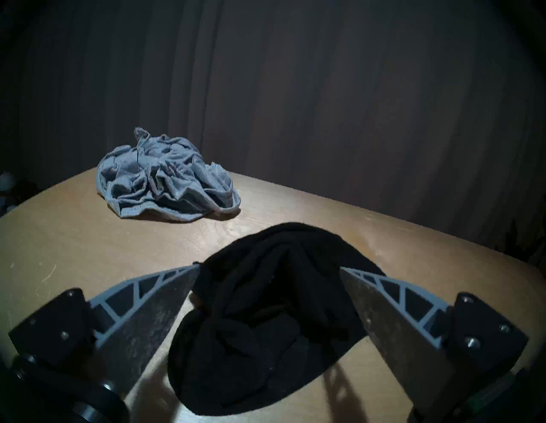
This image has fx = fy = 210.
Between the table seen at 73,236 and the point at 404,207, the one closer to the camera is the table seen at 73,236.
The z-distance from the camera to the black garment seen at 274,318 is 14.0 cm.
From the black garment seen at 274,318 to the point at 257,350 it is 3.2 cm.
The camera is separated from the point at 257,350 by 11.0 cm.
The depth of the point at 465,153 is 73.0 cm.
